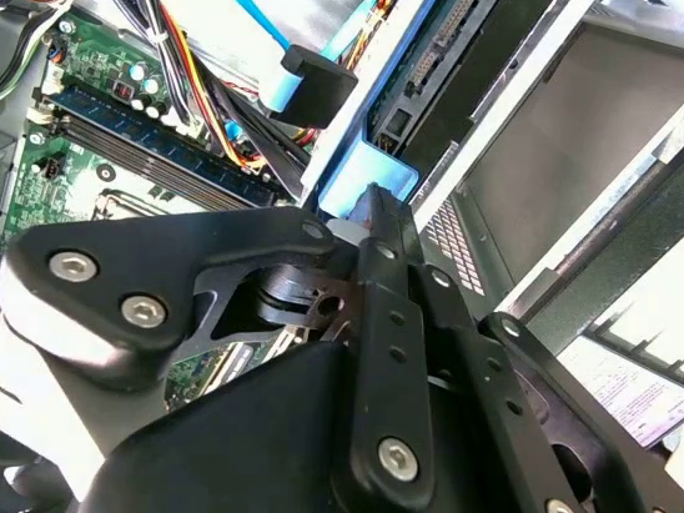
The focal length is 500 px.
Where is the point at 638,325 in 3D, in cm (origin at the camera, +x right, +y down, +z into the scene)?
(23.1, 5.4, 38.1)

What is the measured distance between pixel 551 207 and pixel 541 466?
161 millimetres

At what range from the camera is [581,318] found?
163mm

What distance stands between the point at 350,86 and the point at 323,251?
71 millimetres

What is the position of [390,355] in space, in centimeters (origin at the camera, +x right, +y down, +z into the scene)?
(0.8, 1.6, 8.2)

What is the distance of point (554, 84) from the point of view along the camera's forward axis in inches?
10.23

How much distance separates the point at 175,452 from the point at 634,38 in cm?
23.2

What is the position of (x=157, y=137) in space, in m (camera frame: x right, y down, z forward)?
(-0.106, -0.068, 0.283)

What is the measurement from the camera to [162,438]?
2.38 inches

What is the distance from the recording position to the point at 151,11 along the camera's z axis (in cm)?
20.9

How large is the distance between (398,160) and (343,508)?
0.378 feet

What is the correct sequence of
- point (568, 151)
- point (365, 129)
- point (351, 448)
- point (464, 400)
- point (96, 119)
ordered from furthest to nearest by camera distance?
point (96, 119), point (568, 151), point (365, 129), point (464, 400), point (351, 448)

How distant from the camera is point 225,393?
0.234ft

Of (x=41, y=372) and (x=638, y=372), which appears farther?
(x=638, y=372)

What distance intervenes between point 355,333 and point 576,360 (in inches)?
14.00

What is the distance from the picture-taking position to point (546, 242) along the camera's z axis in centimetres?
20.4

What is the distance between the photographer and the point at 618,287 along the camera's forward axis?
0.156 meters

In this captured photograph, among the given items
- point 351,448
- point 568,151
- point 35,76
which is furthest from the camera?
point 35,76

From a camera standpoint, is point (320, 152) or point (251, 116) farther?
point (251, 116)

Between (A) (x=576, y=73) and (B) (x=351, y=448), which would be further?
(A) (x=576, y=73)

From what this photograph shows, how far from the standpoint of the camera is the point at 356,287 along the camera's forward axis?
0.340ft

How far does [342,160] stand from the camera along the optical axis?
0.533ft

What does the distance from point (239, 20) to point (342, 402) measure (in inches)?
10.50
